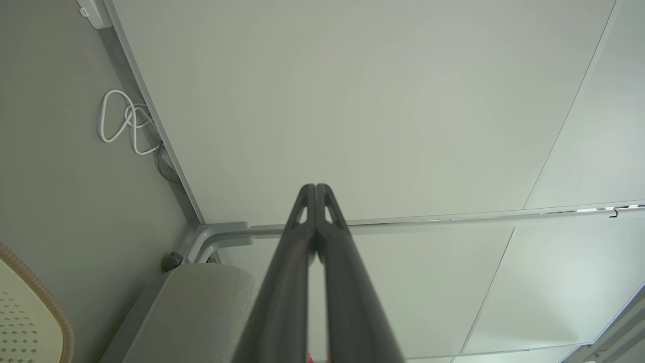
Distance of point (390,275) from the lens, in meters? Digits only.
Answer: 1.038
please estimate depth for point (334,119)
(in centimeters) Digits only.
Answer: 69.9
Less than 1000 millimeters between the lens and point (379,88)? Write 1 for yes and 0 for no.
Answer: 1
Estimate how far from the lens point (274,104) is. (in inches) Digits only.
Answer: 26.6
